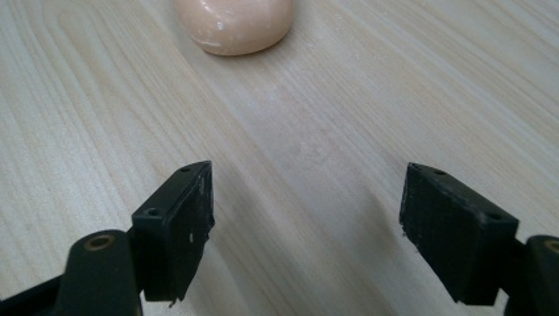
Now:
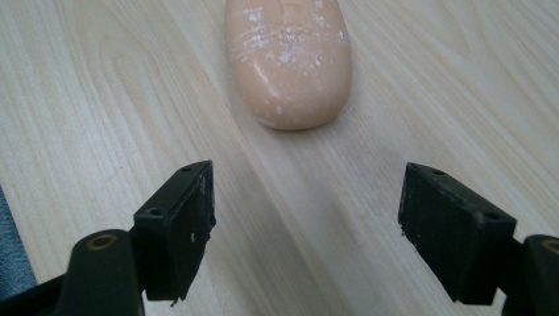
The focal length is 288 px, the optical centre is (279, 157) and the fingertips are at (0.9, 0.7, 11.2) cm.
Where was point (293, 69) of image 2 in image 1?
out of view
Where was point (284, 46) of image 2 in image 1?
out of view
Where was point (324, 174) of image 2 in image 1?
[280, 94]
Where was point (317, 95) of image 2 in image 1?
[256, 6]
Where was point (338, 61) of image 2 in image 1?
out of view
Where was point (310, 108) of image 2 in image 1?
[252, 20]
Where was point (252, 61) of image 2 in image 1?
out of view
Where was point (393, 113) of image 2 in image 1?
[345, 33]
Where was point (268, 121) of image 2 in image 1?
[212, 42]
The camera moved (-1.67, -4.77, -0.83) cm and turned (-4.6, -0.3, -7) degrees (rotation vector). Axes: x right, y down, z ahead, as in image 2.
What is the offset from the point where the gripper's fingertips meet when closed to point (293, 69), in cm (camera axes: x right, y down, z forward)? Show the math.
In image 1: out of view, so can't triangulate
Depth by eye: about 12.3 cm
Right of the camera = (x - centre x) * depth / focal length = (293 - 279) * 12.3 / 288 = 0.6 cm
Down from the camera = (y - centre y) * depth / focal length = (69 - 157) * 12.3 / 288 = -3.8 cm
Offset = (right, down, depth) - fingertips = (0.6, -3.8, 12.3) - (0.9, 0.7, 11.2) = (-0.3, -4.5, 1.1) cm
Between the fingers? no
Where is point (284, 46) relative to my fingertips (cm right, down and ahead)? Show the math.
In image 1: out of view, so can't triangulate
Depth by eye: about 12.5 cm
Right of the camera = (x - centre x) * depth / focal length = (284 - 279) * 12.5 / 288 = 0.2 cm
Down from the camera = (y - centre y) * depth / focal length = (46 - 157) * 12.5 / 288 = -4.8 cm
Offset = (right, down, depth) - fingertips = (0.2, -4.8, 12.5) - (0.9, 0.7, 11.2) = (-0.7, -5.5, 1.3) cm
Between the fingers? no
